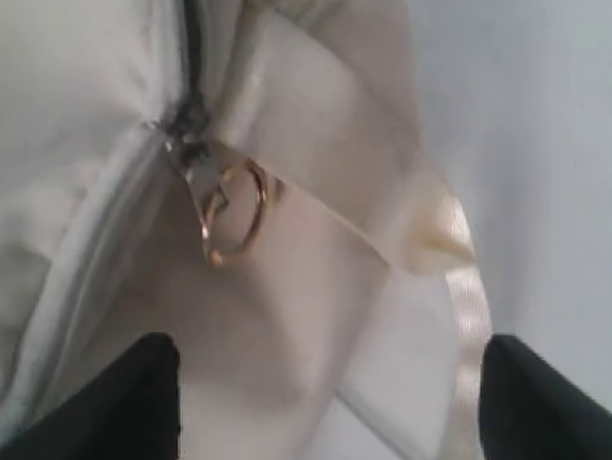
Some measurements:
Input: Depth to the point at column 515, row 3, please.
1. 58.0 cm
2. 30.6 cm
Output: 2.
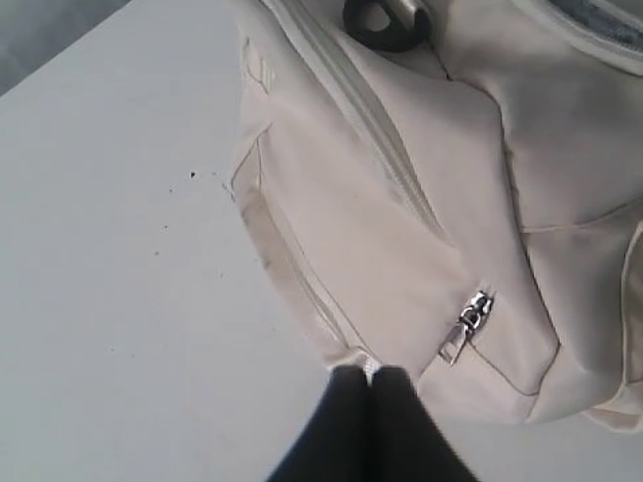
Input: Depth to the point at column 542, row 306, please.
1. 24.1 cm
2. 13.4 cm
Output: 1.
